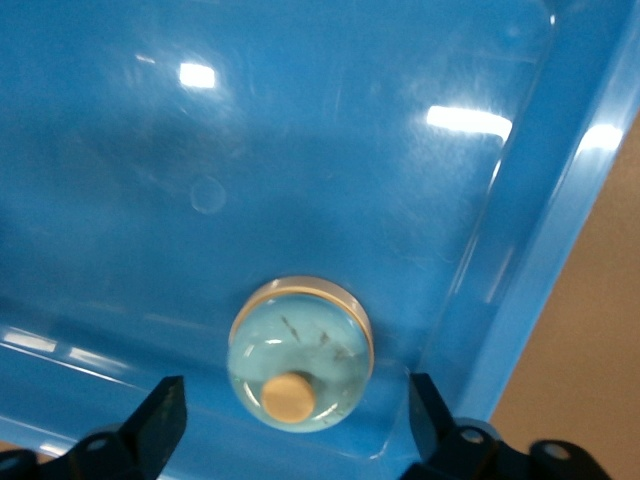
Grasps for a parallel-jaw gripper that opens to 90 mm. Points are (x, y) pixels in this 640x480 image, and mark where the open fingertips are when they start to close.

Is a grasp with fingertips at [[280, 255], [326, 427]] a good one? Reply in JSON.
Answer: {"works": true}

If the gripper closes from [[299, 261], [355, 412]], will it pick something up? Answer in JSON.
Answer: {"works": true}

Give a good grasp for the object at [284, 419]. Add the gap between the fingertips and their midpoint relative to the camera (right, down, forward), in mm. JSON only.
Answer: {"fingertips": [[210, 314], [392, 370]], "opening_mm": 83, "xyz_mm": [-9, 44, 169]}

